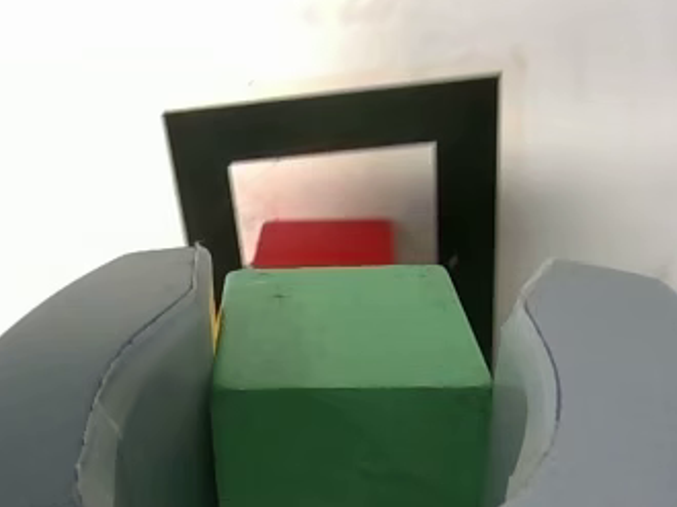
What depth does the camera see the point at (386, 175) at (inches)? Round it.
10

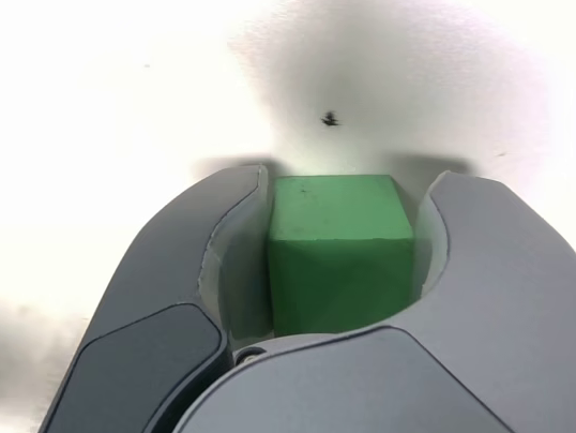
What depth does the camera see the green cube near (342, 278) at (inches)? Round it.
4

